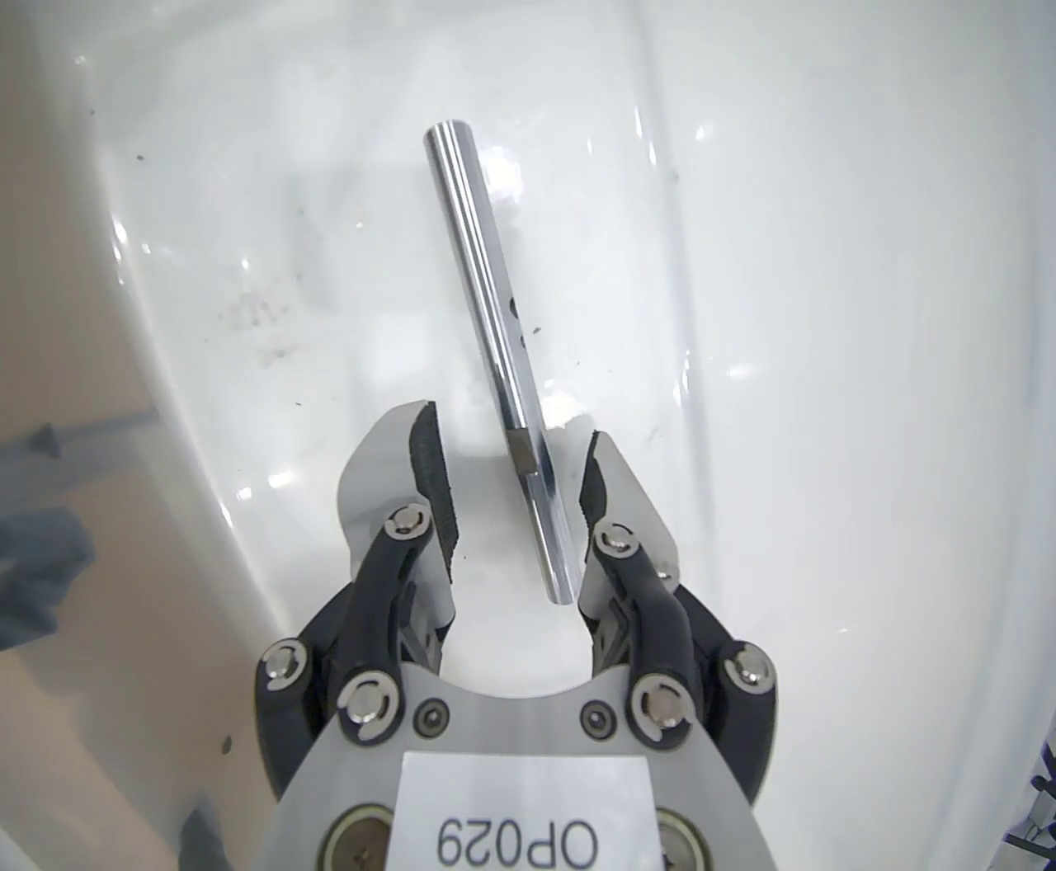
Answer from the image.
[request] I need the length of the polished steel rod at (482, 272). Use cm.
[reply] 14.8 centimeters
